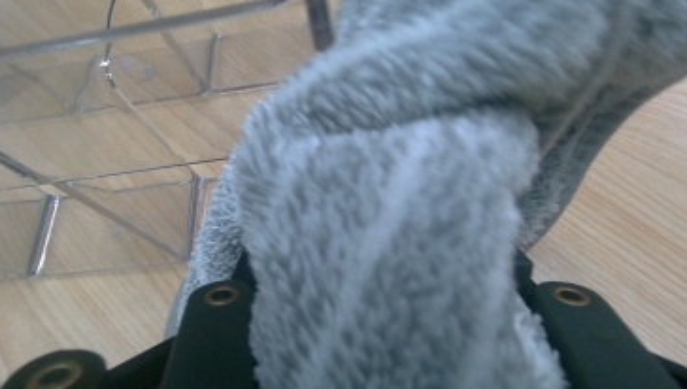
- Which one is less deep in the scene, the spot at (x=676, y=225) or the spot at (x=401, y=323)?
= spot at (x=401, y=323)
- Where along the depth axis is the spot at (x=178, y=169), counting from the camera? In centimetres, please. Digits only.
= 20
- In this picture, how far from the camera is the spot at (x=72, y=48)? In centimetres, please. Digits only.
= 26
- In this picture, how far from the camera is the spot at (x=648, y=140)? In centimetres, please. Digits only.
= 18
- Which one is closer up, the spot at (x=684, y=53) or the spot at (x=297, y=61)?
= spot at (x=684, y=53)
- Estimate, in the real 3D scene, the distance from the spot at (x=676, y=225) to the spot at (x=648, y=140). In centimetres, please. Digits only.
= 4
